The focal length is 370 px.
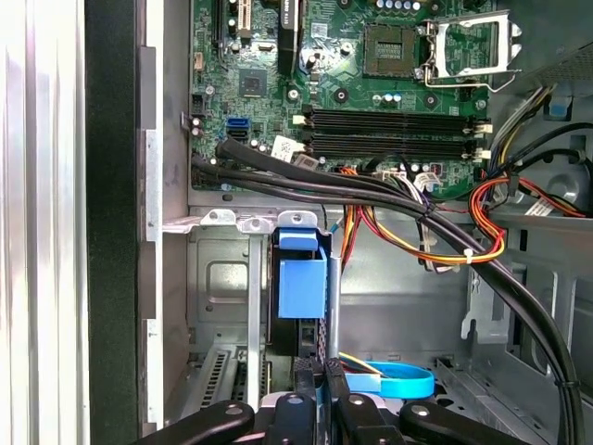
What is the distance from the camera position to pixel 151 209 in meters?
0.146

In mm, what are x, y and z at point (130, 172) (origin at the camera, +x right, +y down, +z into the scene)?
(-63, -20, 139)

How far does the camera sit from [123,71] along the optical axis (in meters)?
0.136

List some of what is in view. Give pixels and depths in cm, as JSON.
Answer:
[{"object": "disk", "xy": [298, 328], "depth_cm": 17.1}]

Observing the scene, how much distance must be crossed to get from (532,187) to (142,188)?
0.873ft

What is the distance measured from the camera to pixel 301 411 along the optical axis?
0.104 meters

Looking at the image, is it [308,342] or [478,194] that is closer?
[308,342]

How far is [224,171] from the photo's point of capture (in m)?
0.242

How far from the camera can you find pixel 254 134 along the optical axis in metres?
0.294

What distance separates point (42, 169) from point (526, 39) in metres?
0.396

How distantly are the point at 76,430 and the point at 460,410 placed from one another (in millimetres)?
319

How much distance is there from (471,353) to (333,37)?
11.77 inches

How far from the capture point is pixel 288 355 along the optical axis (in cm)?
17.0

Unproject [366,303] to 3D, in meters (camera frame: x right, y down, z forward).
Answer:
(0.062, 0.069, 0.328)

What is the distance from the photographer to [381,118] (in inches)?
11.59

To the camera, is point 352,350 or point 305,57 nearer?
point 305,57

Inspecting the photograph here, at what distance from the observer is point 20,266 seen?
0.306 meters

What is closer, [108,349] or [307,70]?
[108,349]
